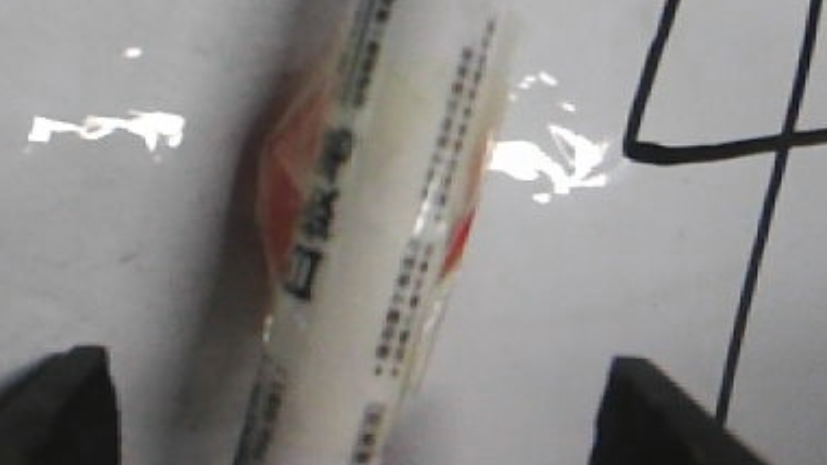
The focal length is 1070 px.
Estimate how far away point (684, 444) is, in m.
0.093
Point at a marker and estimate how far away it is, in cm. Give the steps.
Location: (385, 144)
Edges: (279, 132), (477, 189)
Apparent size = √((477 - 279)² + (189 - 132)²) = 206 px
Actual size ≈ 2.4 cm
Distance from the camera = focal length × actual size / apparent size = 1070 × 2.4 / 206 = 12.5 cm
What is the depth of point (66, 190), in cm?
12.3
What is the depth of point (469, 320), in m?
0.154
